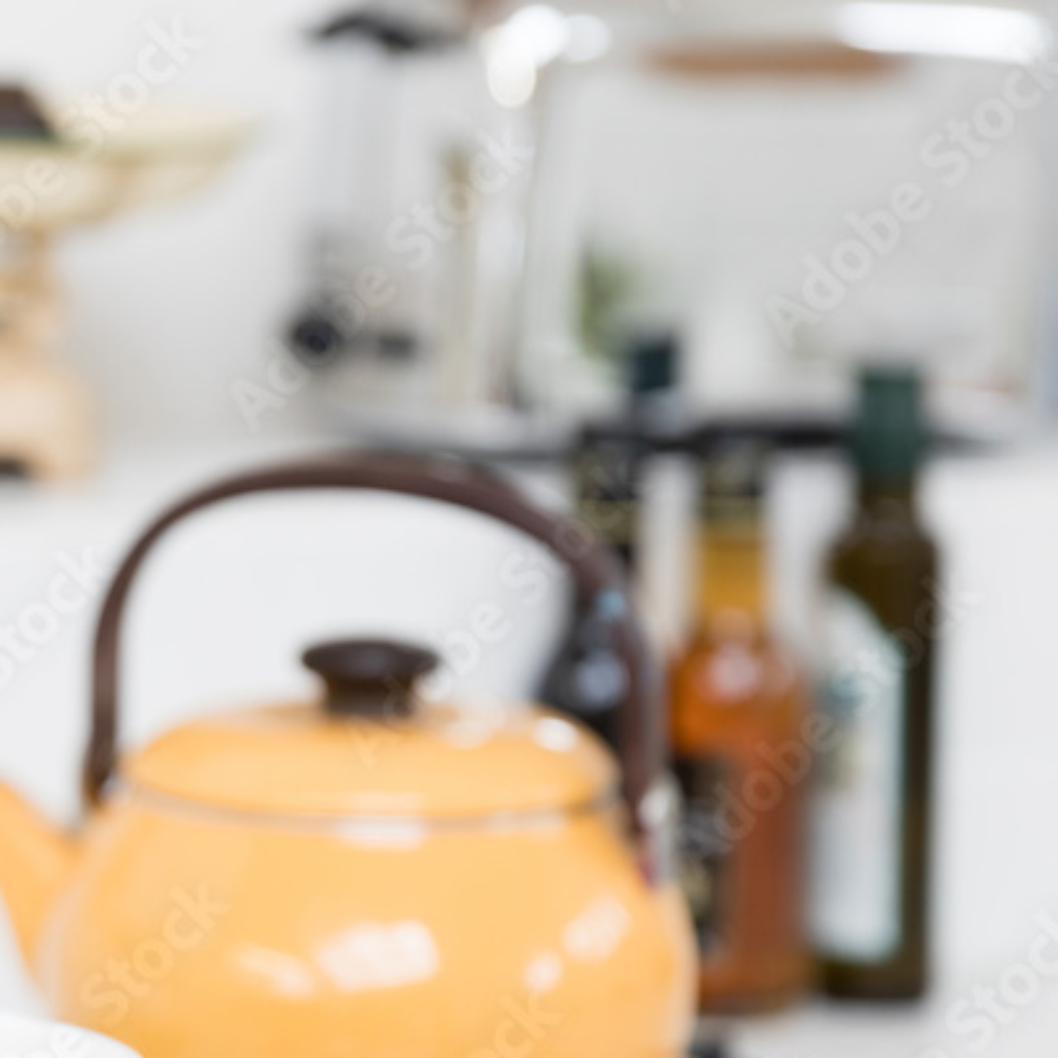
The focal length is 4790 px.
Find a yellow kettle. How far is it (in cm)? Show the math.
Position in the image: (358, 876)
Opposite edges: (9, 913), (650, 845)
Apparent span = √((650 - 9)² + (913 - 845)²) = 645 px
True span ≈ 19.0 cm
Depth = focal length · true span / apparent span = 4790 · 19.0 / 645 = 141.1 cm
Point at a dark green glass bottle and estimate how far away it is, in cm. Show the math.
Position in the image: (879, 715)
Opposite edges: (869, 1001), (889, 371)
Apparent span = √((889 - 869)² + (1001 - 371)²) = 630 px
True span ≈ 25.4 cm
Depth = focal length · true span / apparent span = 4790 · 25.4 / 630 = 193.1 cm
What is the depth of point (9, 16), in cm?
218.0
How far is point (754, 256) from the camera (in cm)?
208.4
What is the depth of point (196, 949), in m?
1.40
